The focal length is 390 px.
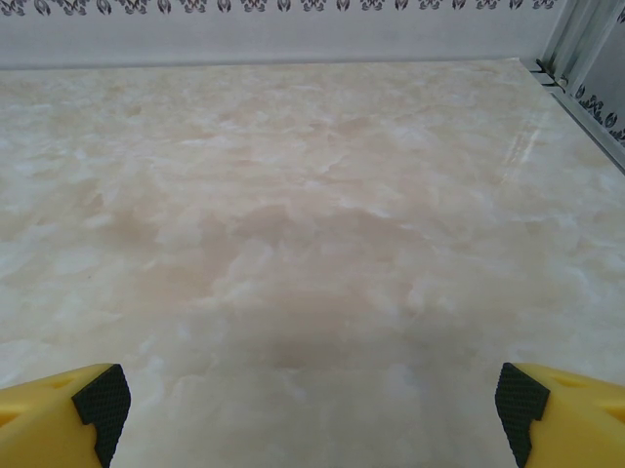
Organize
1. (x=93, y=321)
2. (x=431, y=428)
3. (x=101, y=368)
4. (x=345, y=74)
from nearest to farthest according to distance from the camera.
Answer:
(x=101, y=368) → (x=431, y=428) → (x=93, y=321) → (x=345, y=74)

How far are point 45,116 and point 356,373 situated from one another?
1.078ft

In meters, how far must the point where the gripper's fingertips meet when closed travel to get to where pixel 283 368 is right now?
0.089

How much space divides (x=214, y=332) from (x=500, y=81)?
1.155 ft

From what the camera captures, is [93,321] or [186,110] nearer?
[93,321]

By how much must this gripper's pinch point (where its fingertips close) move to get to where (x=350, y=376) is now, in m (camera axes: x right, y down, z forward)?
(0.016, 0.028, 0.082)

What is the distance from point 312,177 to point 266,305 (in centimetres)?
10.6

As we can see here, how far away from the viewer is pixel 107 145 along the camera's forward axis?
11.49 inches

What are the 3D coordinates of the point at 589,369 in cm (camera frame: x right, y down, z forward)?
(13.0, 6.2, 17.8)

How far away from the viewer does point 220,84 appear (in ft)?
1.173

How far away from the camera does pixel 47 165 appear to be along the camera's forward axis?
27.6cm

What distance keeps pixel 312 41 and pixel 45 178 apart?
0.288 m

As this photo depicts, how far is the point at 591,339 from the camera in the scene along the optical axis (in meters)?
0.188

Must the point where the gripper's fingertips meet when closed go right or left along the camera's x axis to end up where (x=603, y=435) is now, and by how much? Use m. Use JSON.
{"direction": "right", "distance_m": 0.046}

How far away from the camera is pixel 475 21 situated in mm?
398

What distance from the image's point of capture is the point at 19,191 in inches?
10.11

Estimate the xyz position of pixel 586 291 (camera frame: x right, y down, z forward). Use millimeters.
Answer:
(149, 29, 207)

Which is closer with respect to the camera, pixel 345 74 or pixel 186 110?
pixel 186 110

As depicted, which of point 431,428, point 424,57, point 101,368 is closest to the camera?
point 101,368

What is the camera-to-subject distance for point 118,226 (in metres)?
0.236

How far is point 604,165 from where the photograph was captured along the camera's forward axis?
0.282 metres

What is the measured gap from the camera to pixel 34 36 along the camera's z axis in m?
0.391

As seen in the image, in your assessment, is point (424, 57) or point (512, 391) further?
point (424, 57)

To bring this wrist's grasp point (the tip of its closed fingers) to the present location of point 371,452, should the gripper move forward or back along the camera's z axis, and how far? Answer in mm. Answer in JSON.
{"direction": "forward", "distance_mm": 61}

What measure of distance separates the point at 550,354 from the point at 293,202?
0.165 metres

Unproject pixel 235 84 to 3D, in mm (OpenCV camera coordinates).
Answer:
(-72, -144, 358)

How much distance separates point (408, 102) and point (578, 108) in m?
0.173
